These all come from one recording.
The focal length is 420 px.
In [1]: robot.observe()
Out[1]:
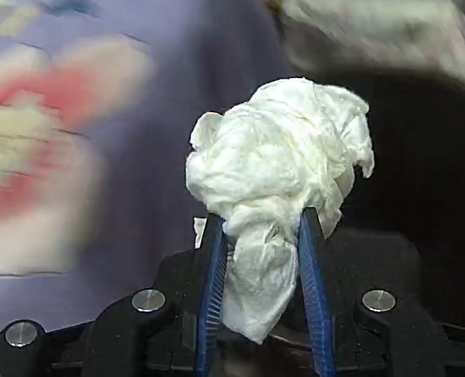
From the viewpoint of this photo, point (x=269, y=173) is 12.2 centimetres away.
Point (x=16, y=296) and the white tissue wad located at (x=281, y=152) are 10.9 centimetres apart.
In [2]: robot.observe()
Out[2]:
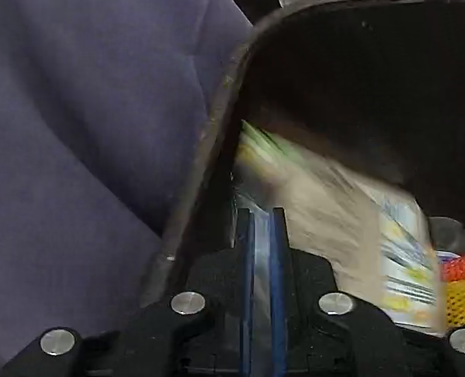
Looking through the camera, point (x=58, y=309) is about 14.8 centimetres away.
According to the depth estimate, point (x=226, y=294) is 9.2 centimetres from the camera.
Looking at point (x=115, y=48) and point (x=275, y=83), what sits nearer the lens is point (x=115, y=48).
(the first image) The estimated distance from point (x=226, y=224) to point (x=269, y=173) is 1.9 centimetres.
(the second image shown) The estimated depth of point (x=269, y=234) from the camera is 12.1 centimetres.
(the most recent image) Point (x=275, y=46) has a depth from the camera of 28.6 centimetres.
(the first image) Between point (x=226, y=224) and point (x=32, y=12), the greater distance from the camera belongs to point (x=32, y=12).
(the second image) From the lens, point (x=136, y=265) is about 19.7 centimetres away.
